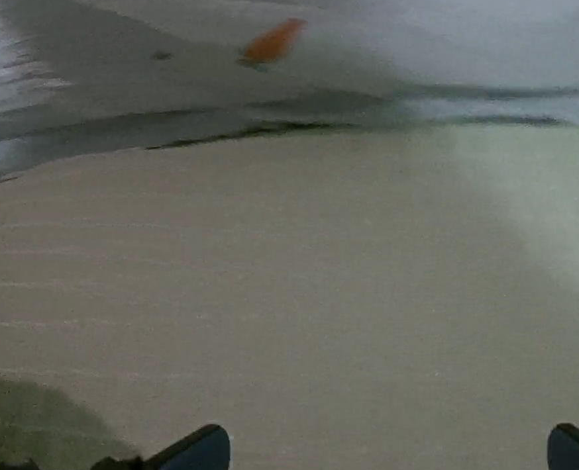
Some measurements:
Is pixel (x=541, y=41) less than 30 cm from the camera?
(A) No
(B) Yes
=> A
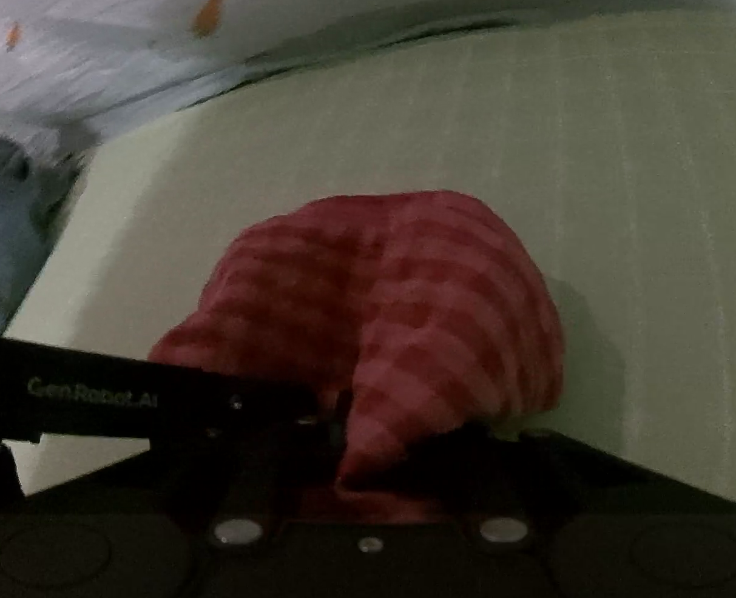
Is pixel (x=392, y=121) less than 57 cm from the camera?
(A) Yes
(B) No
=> A
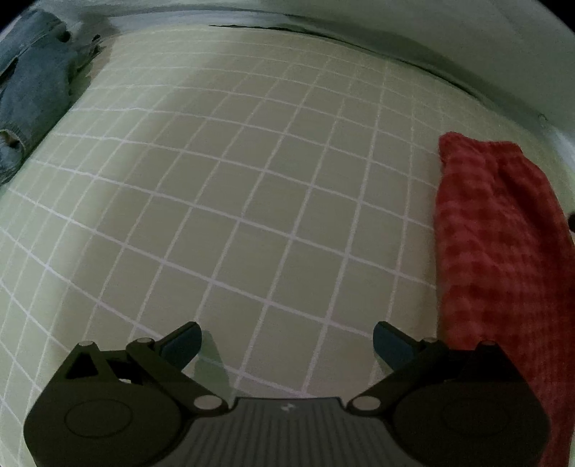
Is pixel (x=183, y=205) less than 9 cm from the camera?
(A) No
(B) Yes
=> A
